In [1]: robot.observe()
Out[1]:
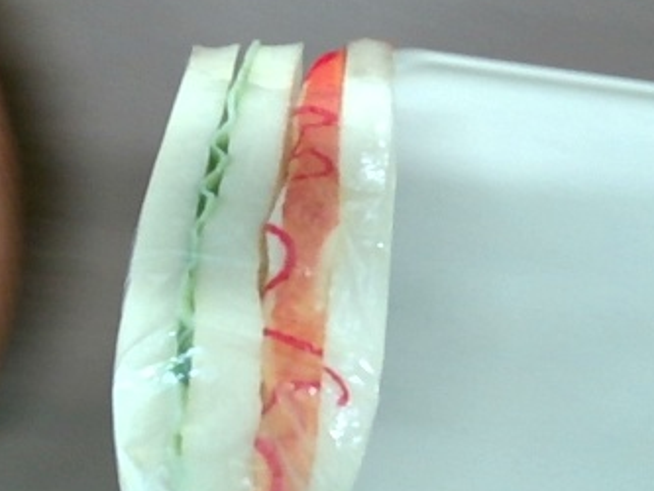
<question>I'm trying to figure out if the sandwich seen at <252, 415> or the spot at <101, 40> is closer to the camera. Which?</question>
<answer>the sandwich seen at <252, 415></answer>
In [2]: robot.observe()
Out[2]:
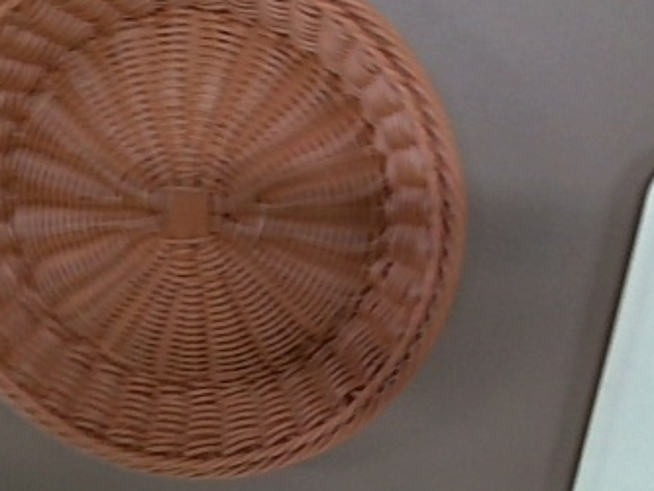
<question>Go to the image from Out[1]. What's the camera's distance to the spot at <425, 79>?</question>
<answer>289 mm</answer>
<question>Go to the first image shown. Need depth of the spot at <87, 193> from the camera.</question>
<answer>297 mm</answer>
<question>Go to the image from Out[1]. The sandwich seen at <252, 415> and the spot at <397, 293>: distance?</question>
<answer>195 mm</answer>
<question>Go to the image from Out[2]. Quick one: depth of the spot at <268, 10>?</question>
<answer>390 mm</answer>
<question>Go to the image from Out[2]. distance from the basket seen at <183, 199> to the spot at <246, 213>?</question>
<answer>36 mm</answer>
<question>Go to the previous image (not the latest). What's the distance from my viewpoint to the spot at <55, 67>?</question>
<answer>286 mm</answer>
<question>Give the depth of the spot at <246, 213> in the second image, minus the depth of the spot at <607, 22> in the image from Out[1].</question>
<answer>144 mm</answer>
